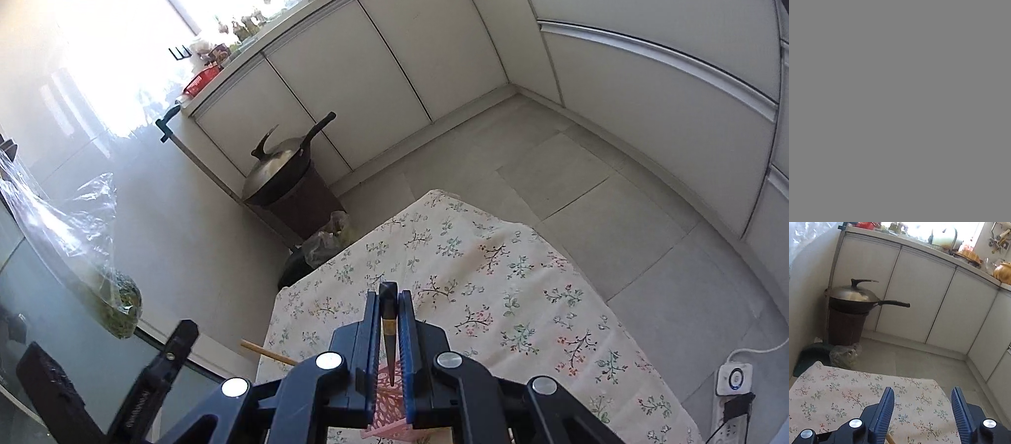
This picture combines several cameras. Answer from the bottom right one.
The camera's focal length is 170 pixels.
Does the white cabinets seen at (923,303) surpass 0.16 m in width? yes
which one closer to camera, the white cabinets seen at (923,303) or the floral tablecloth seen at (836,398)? Measured from the camera, the closer of the white cabinets seen at (923,303) and the floral tablecloth seen at (836,398) is the floral tablecloth.
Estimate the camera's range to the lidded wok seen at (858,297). In camera coordinates, the lidded wok seen at (858,297) has a depth of 79.3 cm.
